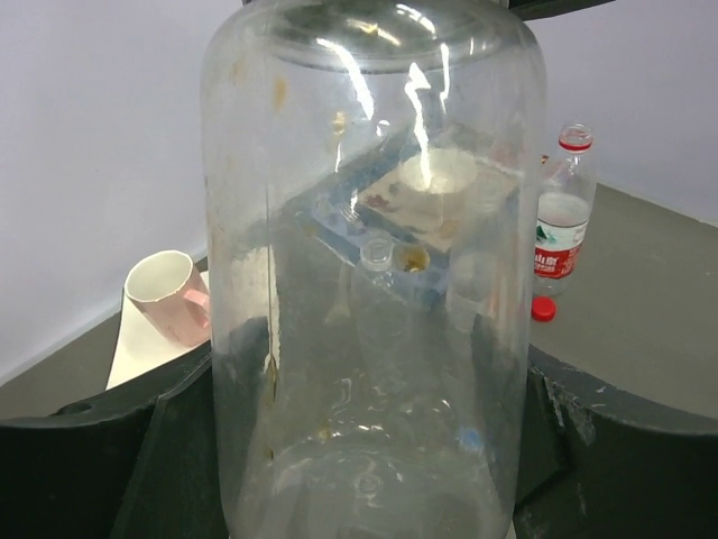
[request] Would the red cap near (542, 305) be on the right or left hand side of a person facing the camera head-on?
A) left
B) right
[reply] A) left
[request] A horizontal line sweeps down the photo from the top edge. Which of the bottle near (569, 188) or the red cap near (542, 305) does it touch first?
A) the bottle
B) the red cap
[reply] A) the bottle
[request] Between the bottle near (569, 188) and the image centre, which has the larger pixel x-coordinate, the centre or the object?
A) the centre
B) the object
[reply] B) the object
